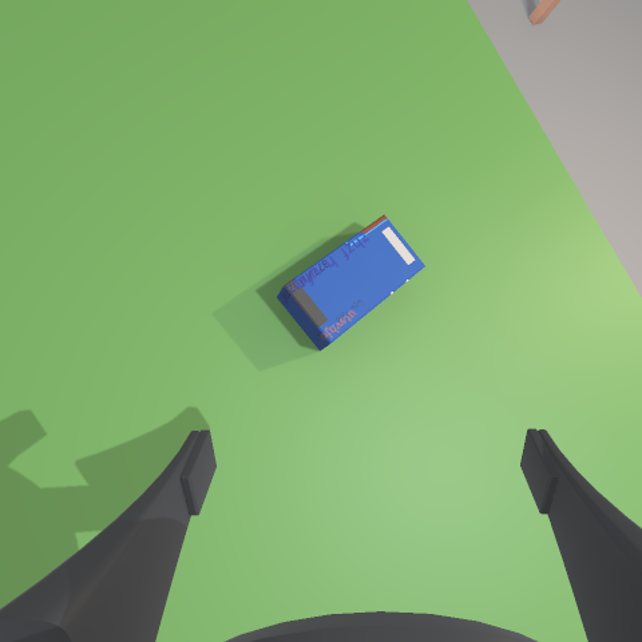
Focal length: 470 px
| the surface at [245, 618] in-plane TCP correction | 2.1 inches to the left, 5.3 inches down. |
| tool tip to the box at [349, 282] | 5.4 inches. |
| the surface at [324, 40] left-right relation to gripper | Left. |
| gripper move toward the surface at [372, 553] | 0.2 inches to the right, 5.1 inches down, 2.6 inches forward. |
